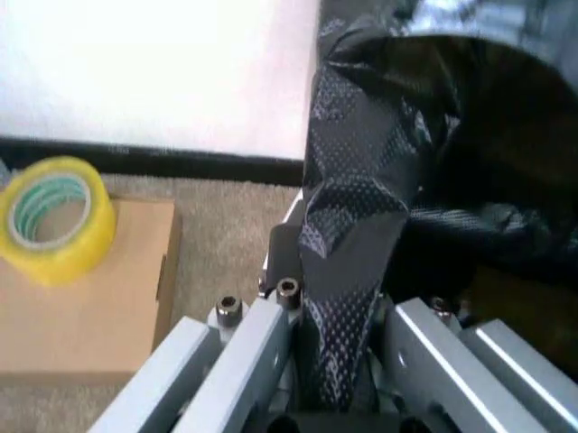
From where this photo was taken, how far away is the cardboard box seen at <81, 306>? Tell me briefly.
35.4 cm from the camera.
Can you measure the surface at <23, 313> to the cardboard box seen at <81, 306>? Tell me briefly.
Around 5.9 cm.
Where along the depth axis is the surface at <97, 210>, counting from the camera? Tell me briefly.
Somewhere near 37.0 cm.
